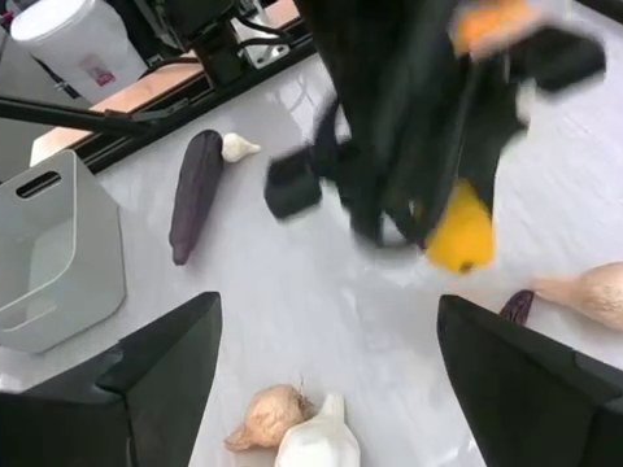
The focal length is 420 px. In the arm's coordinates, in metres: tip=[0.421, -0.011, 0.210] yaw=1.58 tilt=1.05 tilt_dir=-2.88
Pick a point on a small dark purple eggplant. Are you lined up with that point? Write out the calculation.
Small dark purple eggplant: at (201, 173)
Spot straight below the gripper: (444, 446)
Error right in the picture ≈ -0.188 m
Error up in the picture ≈ 0.266 m
Picture right, in the arm's axes = (cos(yaw), sin(yaw)) = (cos(1.58), sin(1.58)) = (-0.009, 1.000)
Picture up, in the arm's axes = (-sin(yaw), cos(yaw)) = (-1.000, -0.009)
Move = error right * picture right + error up * picture up = -0.188 * (-0.009, 1.000) + 0.266 * (-1.000, -0.009) = (-0.264, -0.190) m
Goal = tip + move = (0.421, -0.011) + (-0.264, -0.190) = (0.157, -0.201) m
Distance to move = sqrt((-0.264)^2 + (-0.190)^2) = 0.325 m
Lined up (within 0.02 m)? 0.325 >= 0.02, so no
